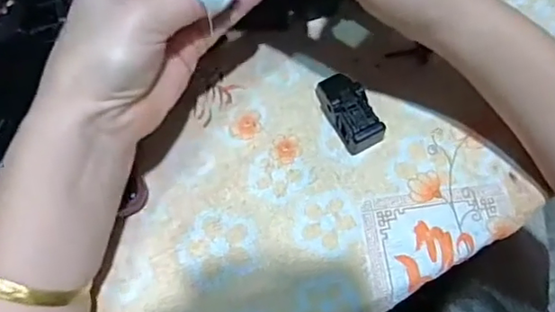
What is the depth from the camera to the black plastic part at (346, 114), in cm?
33.7
